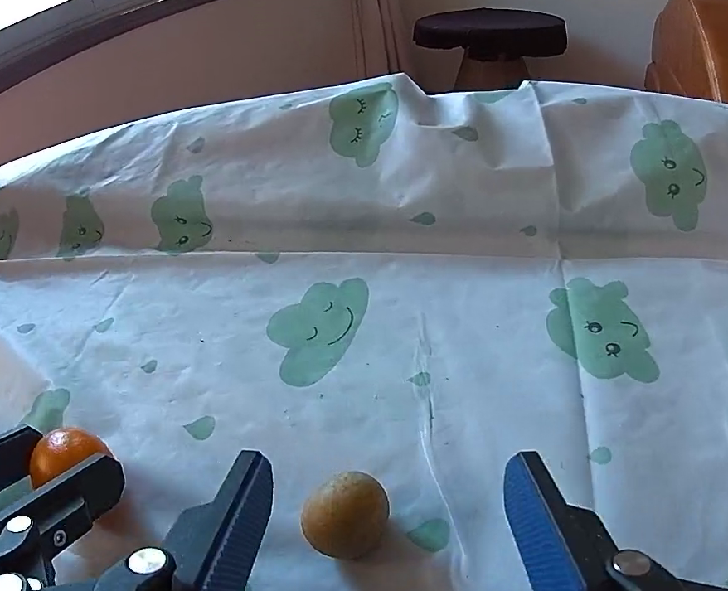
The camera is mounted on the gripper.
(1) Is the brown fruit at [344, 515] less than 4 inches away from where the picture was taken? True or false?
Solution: False
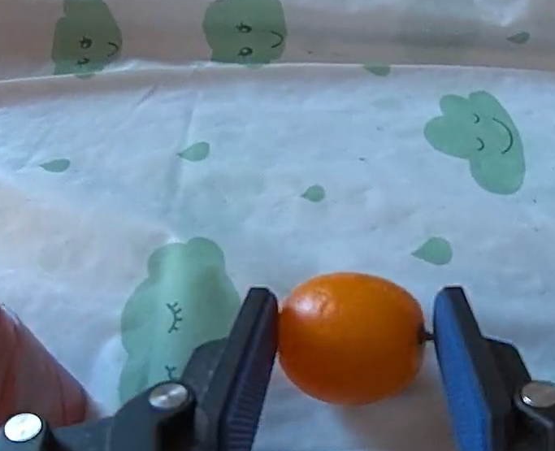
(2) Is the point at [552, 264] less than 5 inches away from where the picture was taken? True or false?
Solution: False
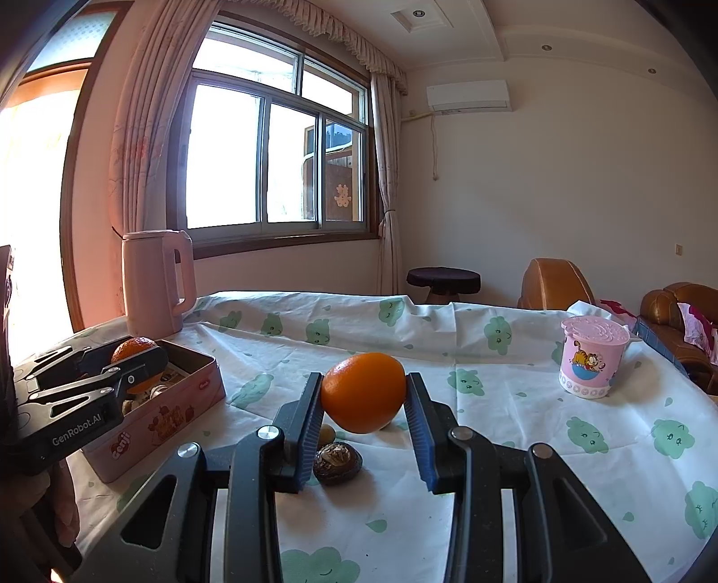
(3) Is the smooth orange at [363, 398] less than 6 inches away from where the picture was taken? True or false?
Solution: True
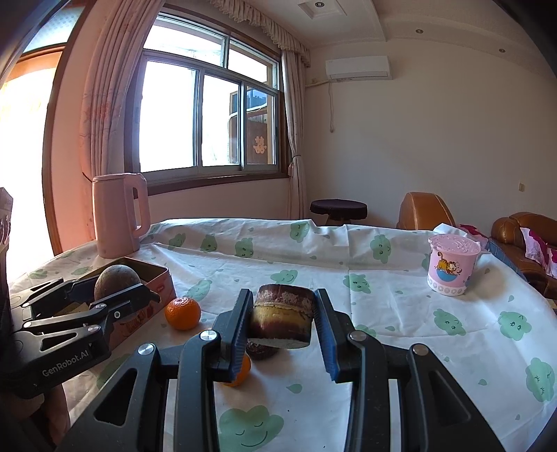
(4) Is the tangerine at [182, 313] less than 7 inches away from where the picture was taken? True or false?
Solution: False
